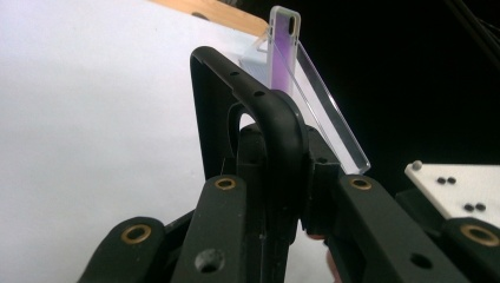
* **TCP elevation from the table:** 154 millimeters
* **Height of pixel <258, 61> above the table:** 21 millimeters
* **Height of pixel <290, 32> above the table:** 80 millimeters
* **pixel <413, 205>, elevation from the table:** 166 millimeters
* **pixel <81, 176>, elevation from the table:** 0 millimeters
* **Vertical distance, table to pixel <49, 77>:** 0 millimeters
